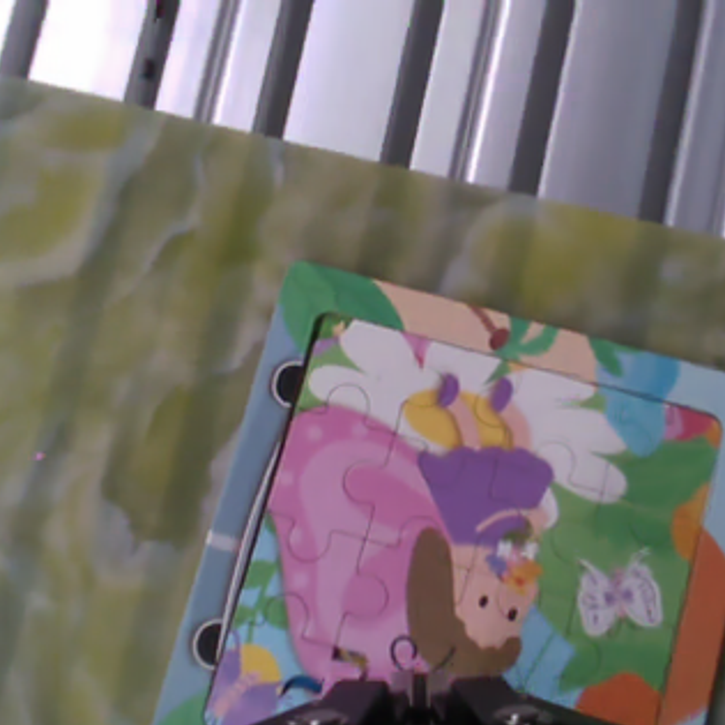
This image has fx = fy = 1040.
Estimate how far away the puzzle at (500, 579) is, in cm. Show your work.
Actual size ≈ 14.9 cm
Opposite edges: (218, 505), (724, 638)
Size in pixels = sqrt((724 - 218)^2 + (638 - 505)^2) = 523 px
Distance from the camera = focal length * actual size / size in pixels = 1040 * 14.9 / 523 = 29.6 cm
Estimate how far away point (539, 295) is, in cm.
31.3
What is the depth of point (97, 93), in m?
0.321
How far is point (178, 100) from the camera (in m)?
0.322
